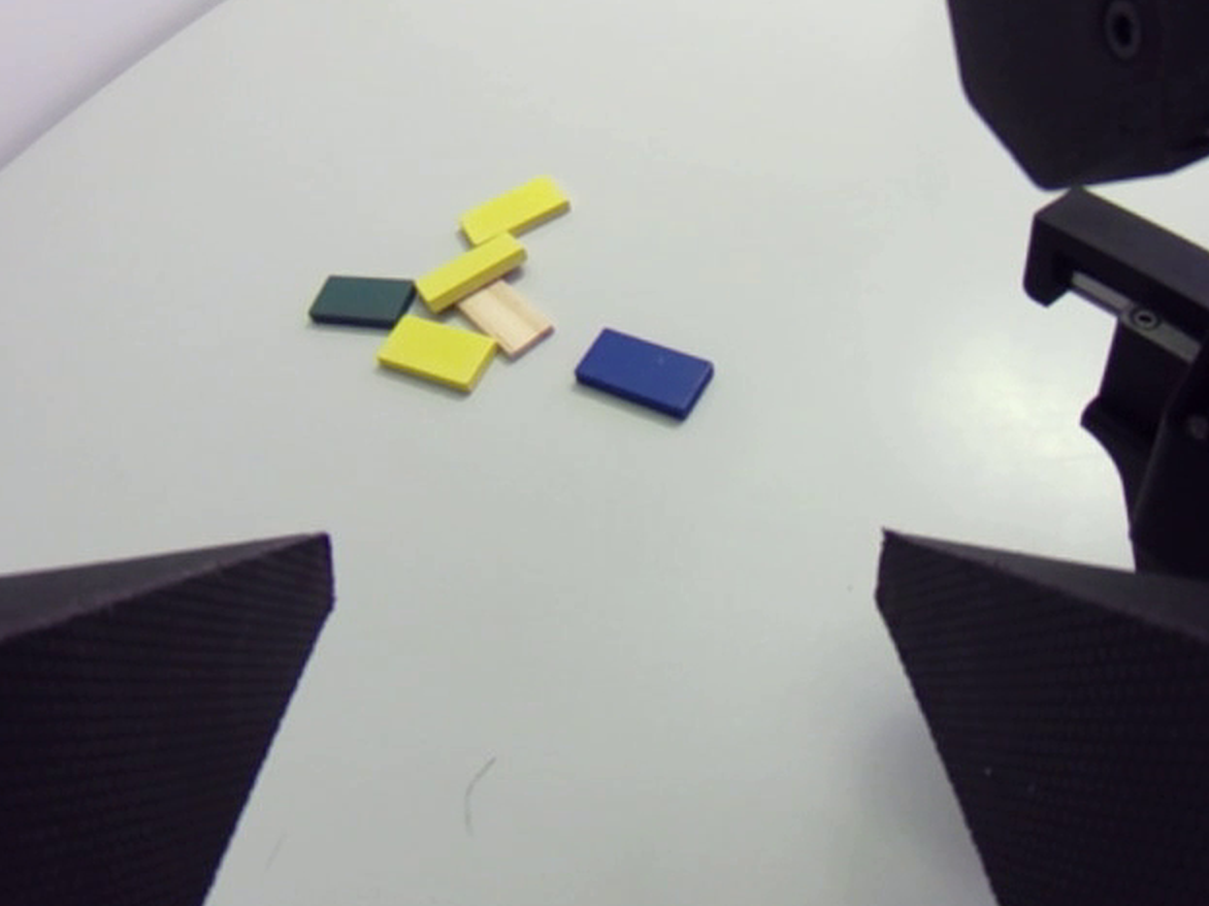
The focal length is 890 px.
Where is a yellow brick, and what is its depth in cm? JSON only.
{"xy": [528, 204], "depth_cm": 35.4}
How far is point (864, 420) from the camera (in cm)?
26.5
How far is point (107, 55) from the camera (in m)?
0.569
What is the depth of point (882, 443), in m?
0.259
